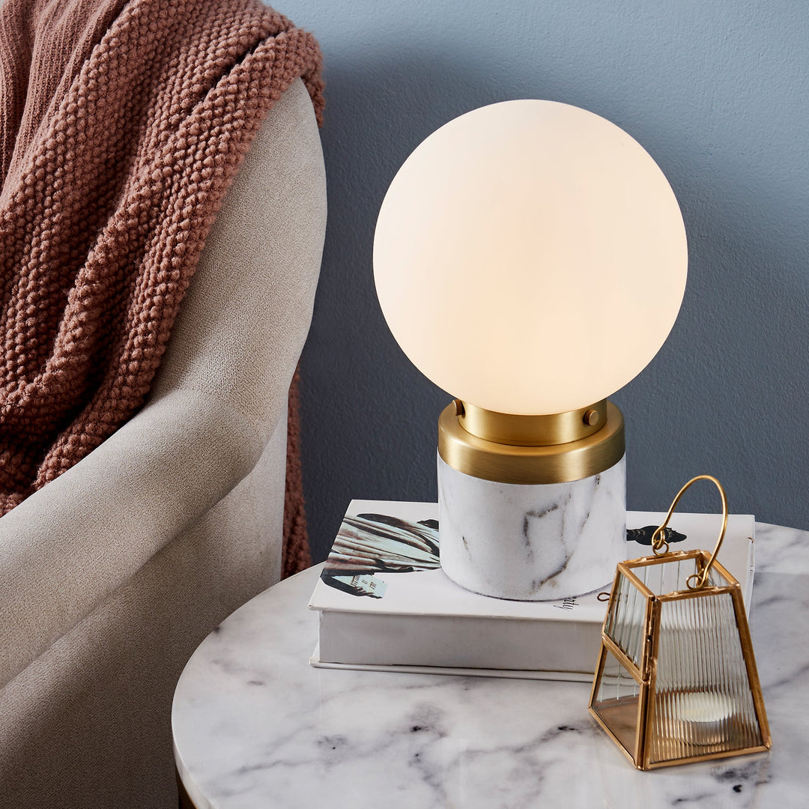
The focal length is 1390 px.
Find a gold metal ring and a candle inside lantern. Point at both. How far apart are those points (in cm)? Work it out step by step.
Gold metal ring: pixel (661, 542), depth ≈ 86.9 cm
Candle inside lantern: pixel (703, 717), depth ≈ 81.4 cm
Offset across the image ≈ 9.8 cm
Depth offset = 86.9 - 81.4 = 5.5 cm
Straight-line distance = sqrt(offset across the image^2 + depth offset^2) = sqrt(9.8^2 + 5.5^2) = 11.2 cm
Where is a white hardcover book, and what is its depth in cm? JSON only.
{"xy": [461, 623], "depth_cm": 89.4}
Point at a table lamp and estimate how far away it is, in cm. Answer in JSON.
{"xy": [532, 330], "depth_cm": 82.1}
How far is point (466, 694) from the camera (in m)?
0.877
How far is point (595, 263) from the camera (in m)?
0.808
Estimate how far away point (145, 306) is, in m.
1.081
